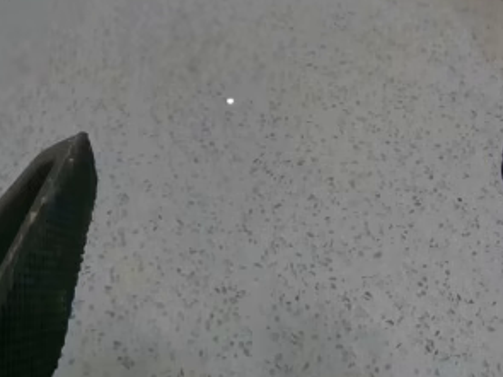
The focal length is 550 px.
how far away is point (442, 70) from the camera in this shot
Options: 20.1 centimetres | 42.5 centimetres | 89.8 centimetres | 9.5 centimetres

42.5 centimetres

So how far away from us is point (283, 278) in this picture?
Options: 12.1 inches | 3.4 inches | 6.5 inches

12.1 inches

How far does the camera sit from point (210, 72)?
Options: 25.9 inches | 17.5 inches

17.5 inches

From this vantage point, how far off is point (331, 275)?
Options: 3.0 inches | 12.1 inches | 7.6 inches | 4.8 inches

12.1 inches

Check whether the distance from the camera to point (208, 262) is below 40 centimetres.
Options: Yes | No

Yes

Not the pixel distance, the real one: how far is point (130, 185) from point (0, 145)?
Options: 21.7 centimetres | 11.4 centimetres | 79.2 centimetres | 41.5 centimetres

11.4 centimetres

